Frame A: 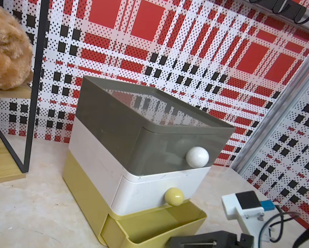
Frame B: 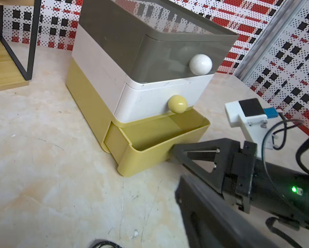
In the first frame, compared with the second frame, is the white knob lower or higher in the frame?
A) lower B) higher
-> A
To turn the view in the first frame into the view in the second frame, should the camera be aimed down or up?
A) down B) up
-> A
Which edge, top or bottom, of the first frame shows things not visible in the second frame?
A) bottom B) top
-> B
